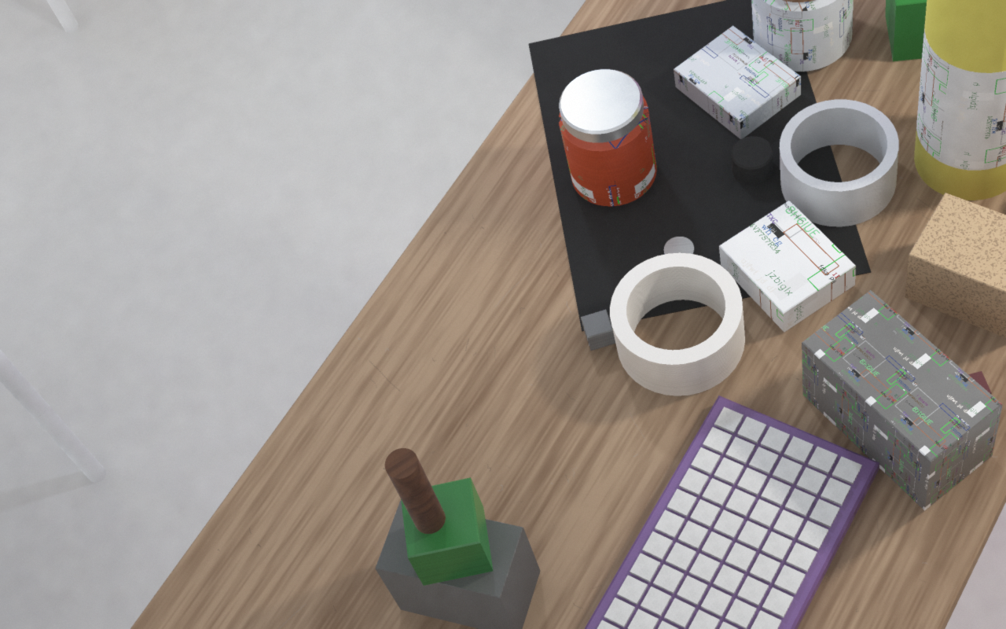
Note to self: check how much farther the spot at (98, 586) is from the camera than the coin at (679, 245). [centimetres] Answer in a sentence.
My estimate is 99cm.

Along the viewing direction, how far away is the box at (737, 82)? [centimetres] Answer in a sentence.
It's 130cm away.

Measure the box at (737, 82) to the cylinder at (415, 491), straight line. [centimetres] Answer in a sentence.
That's roughly 53cm.

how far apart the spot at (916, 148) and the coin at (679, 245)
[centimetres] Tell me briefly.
Straight line: 21cm.

